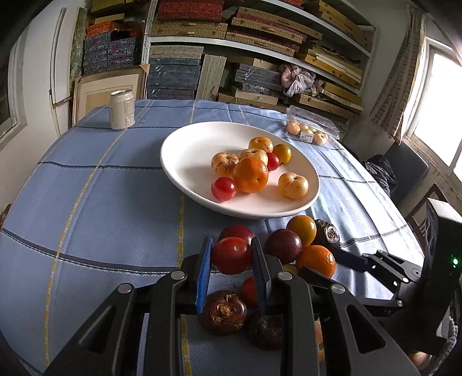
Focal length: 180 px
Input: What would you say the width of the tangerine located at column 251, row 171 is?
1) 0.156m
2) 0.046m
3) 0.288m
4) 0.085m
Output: 2
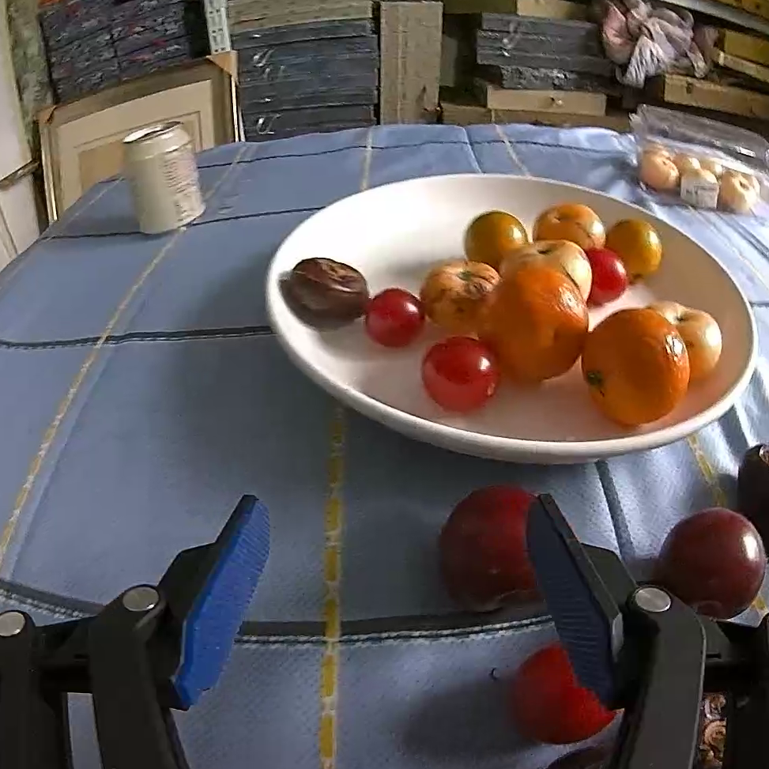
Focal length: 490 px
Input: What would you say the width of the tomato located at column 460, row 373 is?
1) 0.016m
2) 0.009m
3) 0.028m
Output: 3
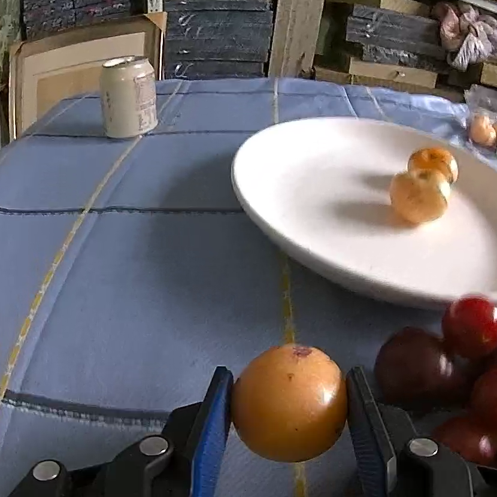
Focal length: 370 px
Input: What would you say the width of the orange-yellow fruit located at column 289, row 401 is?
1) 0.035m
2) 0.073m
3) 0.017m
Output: 1
